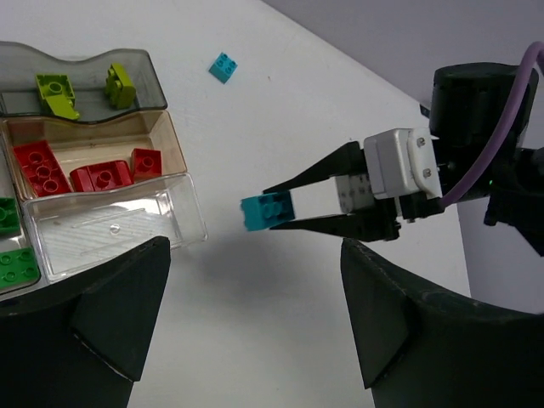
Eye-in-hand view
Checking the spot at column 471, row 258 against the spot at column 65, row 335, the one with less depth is the spot at column 65, row 335.
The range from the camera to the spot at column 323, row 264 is 54.6 centimeters.
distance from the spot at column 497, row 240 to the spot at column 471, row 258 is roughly 7.4 centimeters
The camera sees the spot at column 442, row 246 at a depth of 76.3 centimeters.
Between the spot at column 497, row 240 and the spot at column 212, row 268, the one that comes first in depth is the spot at column 212, row 268.
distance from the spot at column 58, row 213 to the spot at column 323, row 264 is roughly 38.0 centimeters
